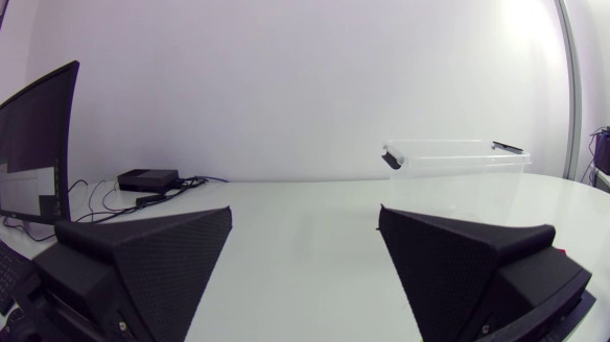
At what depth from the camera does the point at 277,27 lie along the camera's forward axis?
0.673 metres

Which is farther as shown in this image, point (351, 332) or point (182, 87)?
point (182, 87)

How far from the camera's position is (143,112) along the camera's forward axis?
0.771 m

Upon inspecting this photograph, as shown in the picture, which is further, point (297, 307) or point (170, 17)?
point (170, 17)

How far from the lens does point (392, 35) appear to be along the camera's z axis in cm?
66.4

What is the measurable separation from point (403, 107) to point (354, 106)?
0.570 ft

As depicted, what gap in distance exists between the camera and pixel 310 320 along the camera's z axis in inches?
10.10

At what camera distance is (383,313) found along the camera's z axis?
0.837 feet

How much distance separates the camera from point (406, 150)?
1.562 feet

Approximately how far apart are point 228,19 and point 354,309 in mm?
874

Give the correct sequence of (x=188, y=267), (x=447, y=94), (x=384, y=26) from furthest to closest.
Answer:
(x=447, y=94) > (x=384, y=26) > (x=188, y=267)

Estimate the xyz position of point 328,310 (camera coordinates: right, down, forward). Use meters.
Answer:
(0.031, 0.185, 0.273)

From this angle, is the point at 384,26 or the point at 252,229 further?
the point at 384,26

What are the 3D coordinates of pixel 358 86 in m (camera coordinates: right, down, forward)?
(0.176, -0.275, 0.722)

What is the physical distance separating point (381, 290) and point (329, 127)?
0.566 metres

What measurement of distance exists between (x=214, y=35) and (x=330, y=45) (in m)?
0.406

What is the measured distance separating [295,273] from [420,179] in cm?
24.2

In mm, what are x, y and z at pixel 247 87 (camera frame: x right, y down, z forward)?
(-194, -278, 736)

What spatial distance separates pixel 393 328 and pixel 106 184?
1.128 meters

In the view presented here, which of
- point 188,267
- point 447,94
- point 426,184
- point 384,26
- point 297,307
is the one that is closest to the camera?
point 188,267

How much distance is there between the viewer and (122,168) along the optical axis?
2.778 ft

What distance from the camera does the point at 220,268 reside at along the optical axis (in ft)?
1.178

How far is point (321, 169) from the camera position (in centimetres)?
80.9
